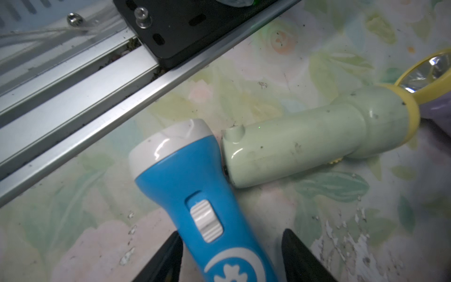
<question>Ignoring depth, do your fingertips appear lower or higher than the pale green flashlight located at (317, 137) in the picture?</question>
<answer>In the picture, the fingertips appear lower than the pale green flashlight located at (317, 137).</answer>
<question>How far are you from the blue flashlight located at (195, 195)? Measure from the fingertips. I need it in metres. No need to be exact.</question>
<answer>The blue flashlight located at (195, 195) is 0.03 m away.</answer>
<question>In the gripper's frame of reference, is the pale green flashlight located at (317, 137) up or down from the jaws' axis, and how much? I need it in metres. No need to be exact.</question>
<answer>The up/down offset of the pale green flashlight located at (317, 137) from the tool axis, in the tool frame, is 0.05 m up.</answer>
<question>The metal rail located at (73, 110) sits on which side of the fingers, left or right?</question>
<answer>From what I can see, left.</answer>
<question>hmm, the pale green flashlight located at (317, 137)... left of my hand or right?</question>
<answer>Right, that's it.</answer>
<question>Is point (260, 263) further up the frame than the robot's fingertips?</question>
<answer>No.</answer>
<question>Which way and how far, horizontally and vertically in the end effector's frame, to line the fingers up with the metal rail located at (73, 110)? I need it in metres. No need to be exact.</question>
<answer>To line the gripper up with the metal rail located at (73, 110) in its own frame, it should move 0.11 m left and 0.06 m up.</answer>
